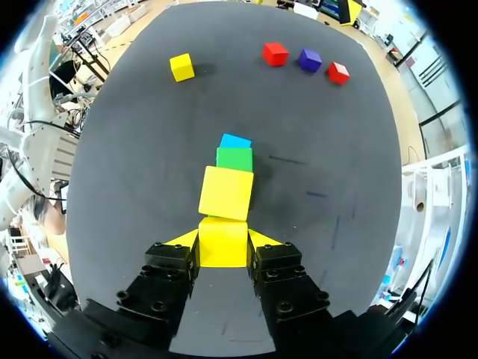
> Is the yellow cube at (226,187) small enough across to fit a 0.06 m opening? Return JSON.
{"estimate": true}
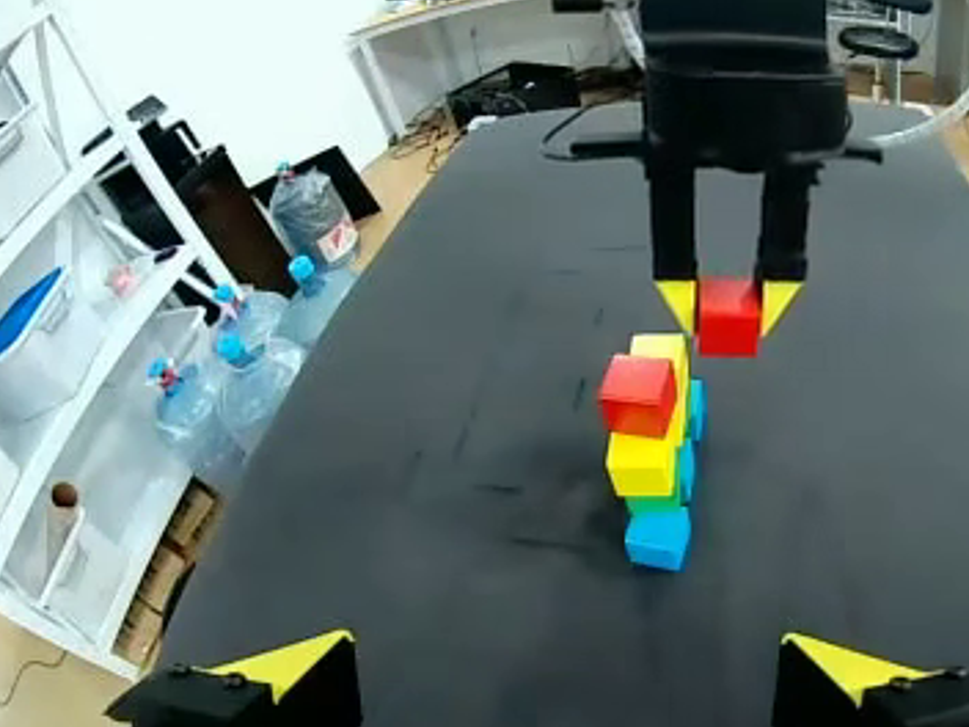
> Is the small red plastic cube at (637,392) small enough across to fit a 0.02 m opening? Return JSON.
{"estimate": false}
